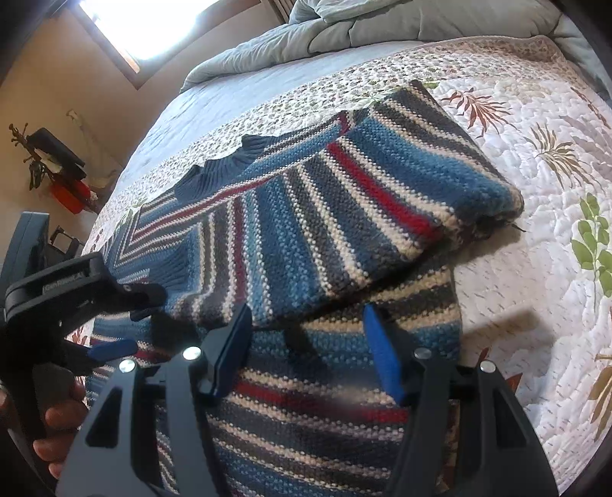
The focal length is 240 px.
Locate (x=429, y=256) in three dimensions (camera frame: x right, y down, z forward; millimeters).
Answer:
(68, 3, 119)

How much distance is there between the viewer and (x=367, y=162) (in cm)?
17.5

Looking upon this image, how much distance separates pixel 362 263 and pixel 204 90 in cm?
118.9

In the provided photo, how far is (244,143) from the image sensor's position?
311mm

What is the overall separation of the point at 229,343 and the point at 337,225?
107 mm

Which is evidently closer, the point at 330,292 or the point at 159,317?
the point at 330,292

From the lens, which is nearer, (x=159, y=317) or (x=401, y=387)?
(x=401, y=387)

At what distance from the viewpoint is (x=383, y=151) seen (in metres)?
0.169

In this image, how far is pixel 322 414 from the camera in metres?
0.111

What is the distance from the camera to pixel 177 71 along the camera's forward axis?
1249 mm

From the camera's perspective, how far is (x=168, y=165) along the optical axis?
1.711ft

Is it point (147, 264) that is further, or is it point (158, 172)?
point (158, 172)

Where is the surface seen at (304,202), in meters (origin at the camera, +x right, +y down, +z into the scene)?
(-0.003, -0.041, 0.190)

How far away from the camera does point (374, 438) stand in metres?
0.093

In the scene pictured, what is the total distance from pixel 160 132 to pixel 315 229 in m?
1.055

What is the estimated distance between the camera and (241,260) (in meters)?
0.188

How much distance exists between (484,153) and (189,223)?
1.112 ft
